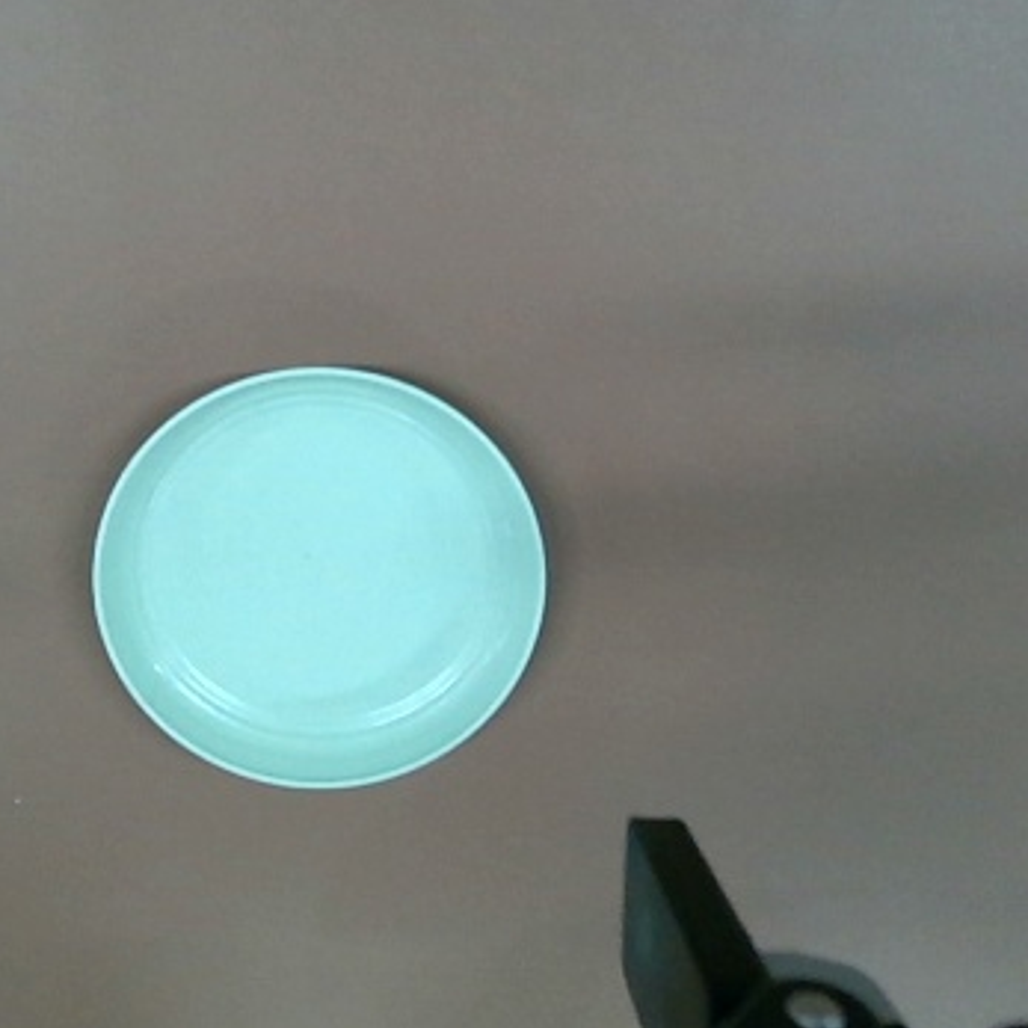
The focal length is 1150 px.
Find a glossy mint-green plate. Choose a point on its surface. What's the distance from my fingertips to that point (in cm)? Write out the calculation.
Where the fingertips would meet: at (299, 843), depth: about 16.4 cm
Glossy mint-green plate: at (318, 576), depth: about 52.4 cm
Forward = object depth - fingertip depth = 52.4 - 16.4 = 36.0 cm
Right of the fingertips: about -1.5 cm
Down from the fingertips: about 0.9 cm
Straight-line distance = sqrt(forward^2 + right^2 + down^2) = sqrt(36.0^2 + (-1.5)^2 + 0.9^2) = 36.0 cm
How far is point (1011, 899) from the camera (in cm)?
57.8
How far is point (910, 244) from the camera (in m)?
0.493
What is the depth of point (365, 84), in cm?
47.3
